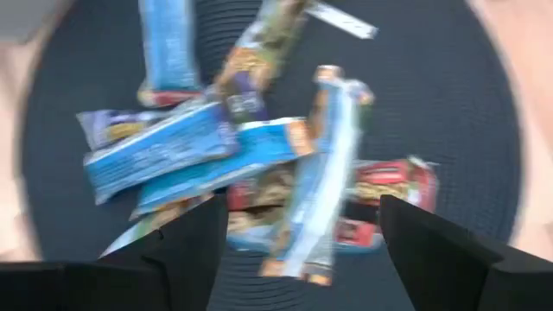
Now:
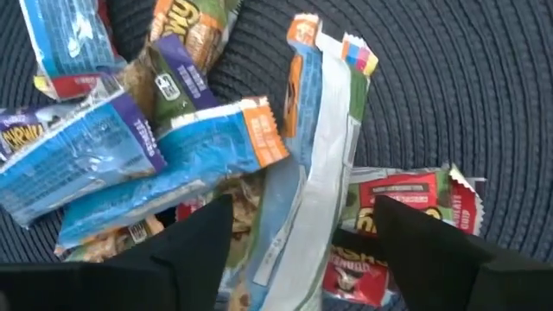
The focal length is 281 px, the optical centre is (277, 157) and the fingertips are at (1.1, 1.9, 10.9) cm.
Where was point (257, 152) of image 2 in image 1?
[293, 149]
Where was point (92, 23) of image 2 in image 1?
[187, 59]
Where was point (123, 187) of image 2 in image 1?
[200, 166]
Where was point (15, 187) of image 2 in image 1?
[117, 165]
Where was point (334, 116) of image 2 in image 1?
[344, 126]
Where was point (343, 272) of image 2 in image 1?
[346, 226]
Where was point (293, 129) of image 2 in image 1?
[317, 133]
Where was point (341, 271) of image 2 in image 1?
[344, 226]
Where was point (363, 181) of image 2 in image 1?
[358, 167]
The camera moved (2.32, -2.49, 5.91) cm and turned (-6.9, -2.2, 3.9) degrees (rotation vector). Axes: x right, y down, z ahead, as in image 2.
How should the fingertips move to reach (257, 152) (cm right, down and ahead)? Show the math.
Same point in image 1: (293, 149)
Lens distortion: small
Without the rotation = (293, 149) rotated by (6.9, 2.2, -3.9) degrees = (302, 113)
Shift in x = 302 − 257 = 45 px
Pixels from centre = 302 − 277 = 25 px
Depth = (focal length × move right − pixels from centre × move ahead) / shift = (281 × 2.32 − 25 × 5.91) / 45 = (651.92 − 147.75) / 45 = 504.17 / 45 = 11.2 cm
Right of the camera = (x − centre x) × depth / focal length = (257 − 277) × 11.2 / 281 = -0.8 cm
Down from the camera = (y − centre y) × depth / focal length = (152 − 157) × 11.2 / 281 = -0.2 cm
From the fingertips = (right, down, depth) − fingertips = (-0.8, -0.2, 11.2) − (1.1, 1.9, 10.9) = (-1.9, -2.1, 0.3) cm
Between the fingers? no
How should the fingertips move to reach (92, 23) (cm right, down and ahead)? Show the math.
Same point in image 1: (187, 59)
Lens distortion: small
Without the rotation = (187, 59) rotated by (6.9, 2.2, -3.9) degrees = (187, 27)
Shift in x = 187 − 92 = 95 px
Pixels from centre = 187 − 277 = -90 px
Depth = (focal length × move right − pixels from centre × move ahead) / shift = (281 × 2.32 − (-90) × 5.91) / 95 = (651.92 − (-531.9)) / 95 = 1183.82 / 95 = 12.5 cm
Right of the camera ≈ -8.4 cm
Down from the camera ≈ -6.0 cm
From the fingertips = (right, down, depth) − fingertips = (-8.4, -6.0, 12.5) − (1.1, 1.9, 10.9) = (-9.5, -7.9, 1.6) cm
Between the fingers? no
